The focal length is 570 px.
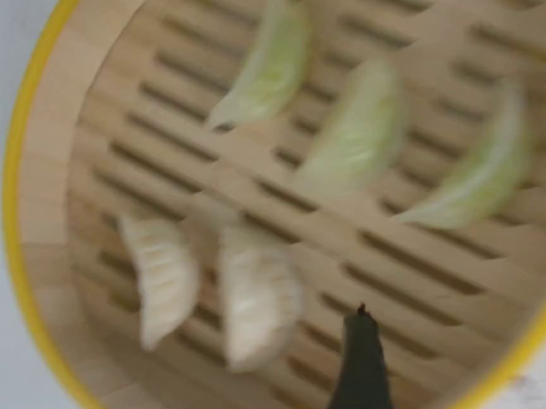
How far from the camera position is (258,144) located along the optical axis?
0.244m

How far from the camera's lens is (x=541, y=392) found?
0.223 meters

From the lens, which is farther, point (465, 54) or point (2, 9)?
point (2, 9)

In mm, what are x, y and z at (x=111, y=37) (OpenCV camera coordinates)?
(-74, -77, 264)

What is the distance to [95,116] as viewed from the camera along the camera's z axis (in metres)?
0.266

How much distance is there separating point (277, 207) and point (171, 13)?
0.331 feet

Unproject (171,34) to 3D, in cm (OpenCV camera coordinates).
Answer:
(-4.5, -7.6, 25.8)

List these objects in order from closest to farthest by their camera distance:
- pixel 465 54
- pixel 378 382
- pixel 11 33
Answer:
pixel 378 382, pixel 465 54, pixel 11 33

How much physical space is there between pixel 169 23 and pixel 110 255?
0.354ft

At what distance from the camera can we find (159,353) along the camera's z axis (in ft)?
0.816

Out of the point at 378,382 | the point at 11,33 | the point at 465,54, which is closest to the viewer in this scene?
the point at 378,382

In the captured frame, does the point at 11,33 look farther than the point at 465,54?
Yes

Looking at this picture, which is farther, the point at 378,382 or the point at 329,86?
the point at 329,86

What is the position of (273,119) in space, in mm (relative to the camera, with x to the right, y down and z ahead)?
(0, -36, 243)

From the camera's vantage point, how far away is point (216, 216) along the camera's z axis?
246 mm

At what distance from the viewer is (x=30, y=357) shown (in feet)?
0.929

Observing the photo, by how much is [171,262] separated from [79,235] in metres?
0.051

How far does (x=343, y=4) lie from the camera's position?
9.31 inches

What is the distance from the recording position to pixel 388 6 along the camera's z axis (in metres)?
0.230

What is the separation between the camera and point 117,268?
25.7 cm

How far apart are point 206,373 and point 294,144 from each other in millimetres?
104

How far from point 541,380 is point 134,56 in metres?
0.217
